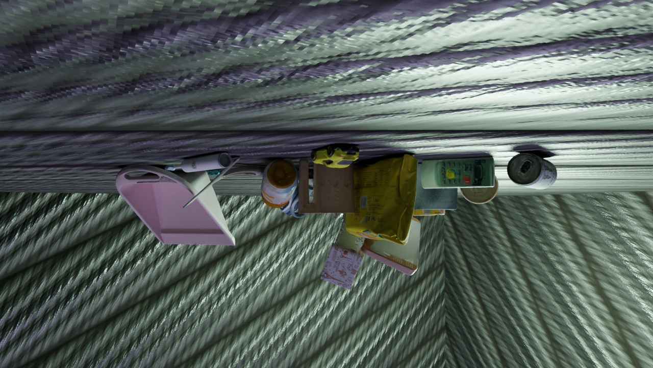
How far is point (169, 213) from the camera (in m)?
1.022
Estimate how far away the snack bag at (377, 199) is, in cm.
90.6
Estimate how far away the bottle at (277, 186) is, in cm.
95.4
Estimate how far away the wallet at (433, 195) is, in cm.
99.5
